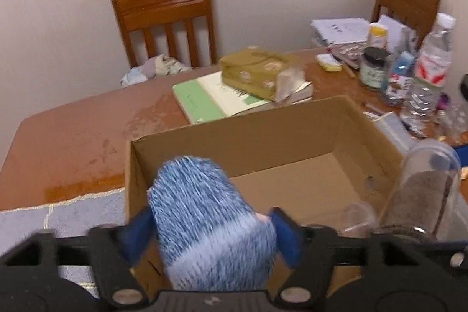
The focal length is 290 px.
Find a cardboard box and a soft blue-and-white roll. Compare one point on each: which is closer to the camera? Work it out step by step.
Cardboard box: pixel (305, 159), depth ≈ 40.9 cm
Soft blue-and-white roll: pixel (215, 245), depth ≈ 11.2 cm
Depths: 11.2 < 40.9
Closer: soft blue-and-white roll
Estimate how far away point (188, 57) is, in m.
1.157
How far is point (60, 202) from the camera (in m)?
0.395
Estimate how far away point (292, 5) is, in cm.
115.6
